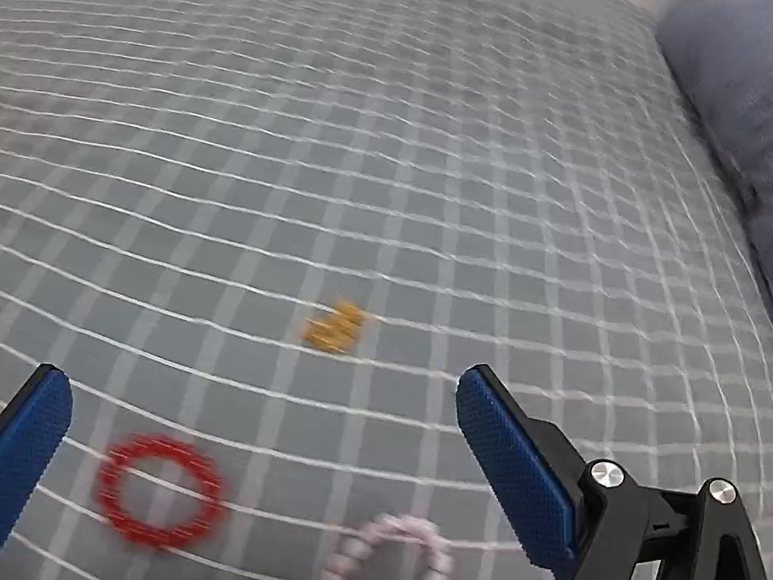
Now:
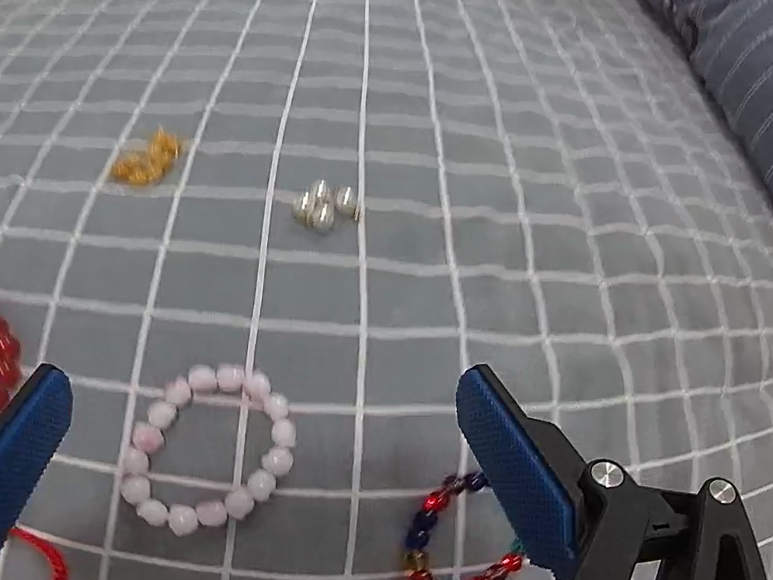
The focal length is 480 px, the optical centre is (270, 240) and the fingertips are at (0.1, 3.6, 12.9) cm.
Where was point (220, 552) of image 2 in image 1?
out of view
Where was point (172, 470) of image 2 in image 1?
out of view
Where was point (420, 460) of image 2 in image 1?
[522, 578]
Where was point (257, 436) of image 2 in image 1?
[420, 563]
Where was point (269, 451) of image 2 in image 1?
[426, 573]
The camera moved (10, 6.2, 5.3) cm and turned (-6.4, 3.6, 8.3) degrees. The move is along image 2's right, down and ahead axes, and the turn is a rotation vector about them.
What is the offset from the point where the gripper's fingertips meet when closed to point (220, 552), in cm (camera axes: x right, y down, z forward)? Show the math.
In image 1: out of view, so can't triangulate
Estimated depth ≈ 16.2 cm
Right of the camera ≈ -2.0 cm
Down from the camera ≈ 12.5 cm
Offset = (right, down, depth) − fingertips = (-2.0, 12.5, 16.2) − (0.1, 3.6, 12.9) = (-2.1, 8.9, 3.3) cm
Is that point where the fingertips would close? no
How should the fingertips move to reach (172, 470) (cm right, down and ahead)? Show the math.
In image 1: out of view, so can't triangulate
Estimated depth ≈ 18.0 cm
Right of the camera ≈ -4.1 cm
Down from the camera ≈ 9.6 cm
Offset = (right, down, depth) − fingertips = (-4.1, 9.6, 18.0) − (0.1, 3.6, 12.9) = (-4.2, 6.0, 5.1) cm
Is that point where the fingertips would close? no
